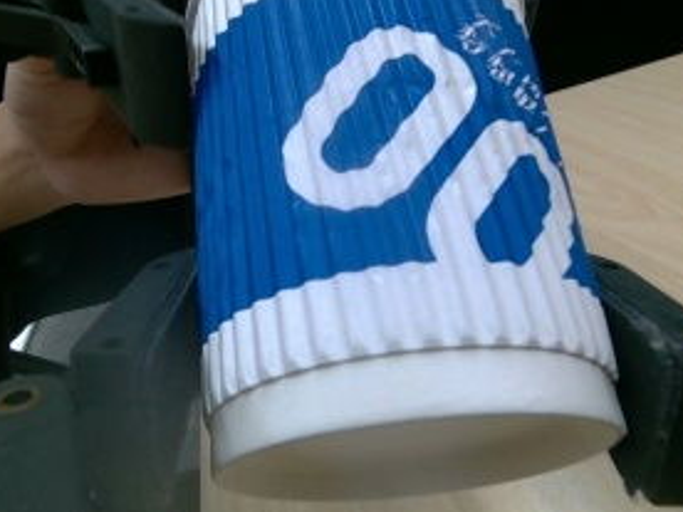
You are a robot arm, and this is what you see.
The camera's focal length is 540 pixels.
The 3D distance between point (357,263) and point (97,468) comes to 4.0cm.
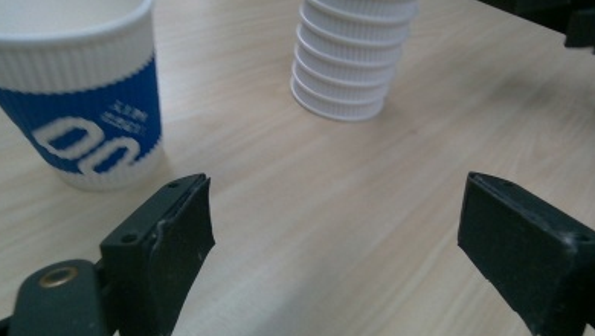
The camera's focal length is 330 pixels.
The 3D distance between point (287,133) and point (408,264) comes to 11.6cm.
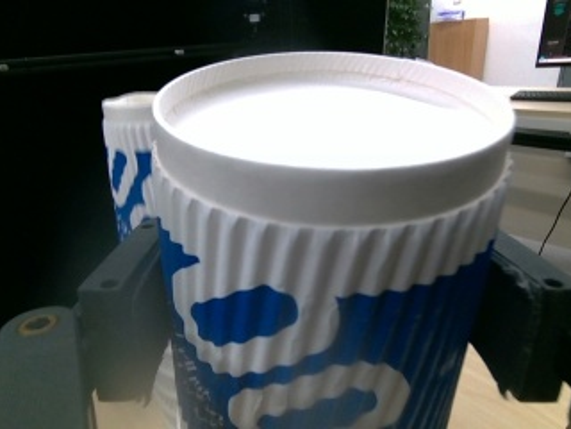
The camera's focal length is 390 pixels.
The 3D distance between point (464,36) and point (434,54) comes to 38.0cm.
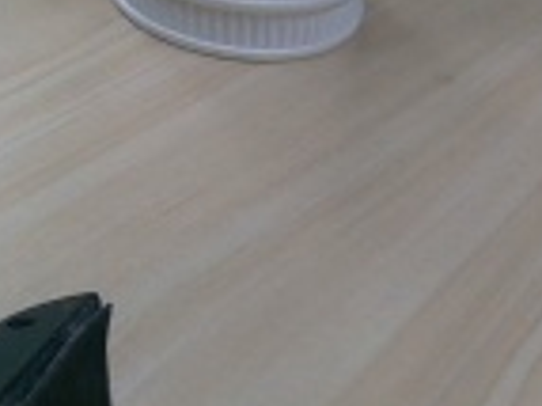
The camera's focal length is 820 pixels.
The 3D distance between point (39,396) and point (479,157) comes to 16.1cm.
